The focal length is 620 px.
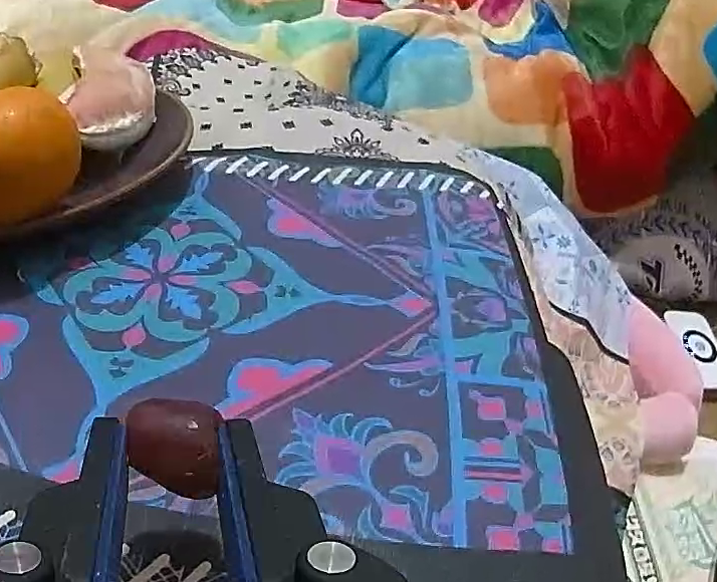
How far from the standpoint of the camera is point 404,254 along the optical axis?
24.3 cm

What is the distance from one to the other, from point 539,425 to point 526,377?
2.0 cm

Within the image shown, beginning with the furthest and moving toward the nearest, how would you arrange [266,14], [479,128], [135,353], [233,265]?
1. [266,14]
2. [479,128]
3. [233,265]
4. [135,353]

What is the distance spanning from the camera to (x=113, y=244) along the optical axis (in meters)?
0.224

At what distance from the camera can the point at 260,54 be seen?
531mm

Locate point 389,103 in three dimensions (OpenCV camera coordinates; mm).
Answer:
(33, -165, 543)

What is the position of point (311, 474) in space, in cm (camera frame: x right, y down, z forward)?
(-1.1, 4.8, 15.8)

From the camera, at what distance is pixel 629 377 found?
44.9 centimetres

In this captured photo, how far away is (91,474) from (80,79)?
22.6cm

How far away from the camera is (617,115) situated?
0.538 m

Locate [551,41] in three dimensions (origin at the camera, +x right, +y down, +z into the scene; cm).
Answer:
(23.1, -26.6, 63.1)

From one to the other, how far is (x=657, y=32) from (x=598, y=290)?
0.873 feet

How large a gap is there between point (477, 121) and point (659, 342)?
24.0 centimetres

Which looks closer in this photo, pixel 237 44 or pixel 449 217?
pixel 449 217

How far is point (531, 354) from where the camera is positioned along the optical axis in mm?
207

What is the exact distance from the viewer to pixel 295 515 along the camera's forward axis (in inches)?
3.61

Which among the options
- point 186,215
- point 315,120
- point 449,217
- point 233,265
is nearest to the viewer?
point 233,265

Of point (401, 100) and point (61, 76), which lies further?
point (401, 100)

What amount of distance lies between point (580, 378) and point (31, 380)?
379 millimetres

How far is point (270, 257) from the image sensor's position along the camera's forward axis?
23.1 centimetres

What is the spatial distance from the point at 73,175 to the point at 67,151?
0.034 feet

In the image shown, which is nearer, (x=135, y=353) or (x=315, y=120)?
(x=135, y=353)

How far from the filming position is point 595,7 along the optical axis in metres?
0.618
